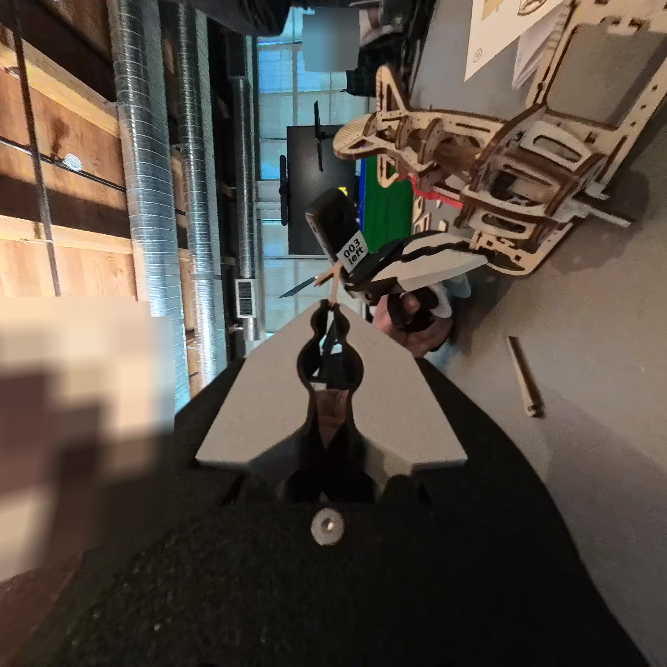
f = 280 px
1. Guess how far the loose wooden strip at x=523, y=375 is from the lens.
Maybe 16.6 centimeters.
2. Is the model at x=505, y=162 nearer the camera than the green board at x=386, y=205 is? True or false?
true
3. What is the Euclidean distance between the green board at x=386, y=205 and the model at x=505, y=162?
Best guess: 53.6 centimeters.
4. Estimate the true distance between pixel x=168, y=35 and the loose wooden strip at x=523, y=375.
It comes to 512.0 centimeters.
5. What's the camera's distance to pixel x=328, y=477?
Close to 24.2 centimeters.
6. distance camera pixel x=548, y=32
Roughly 14.7 centimeters.
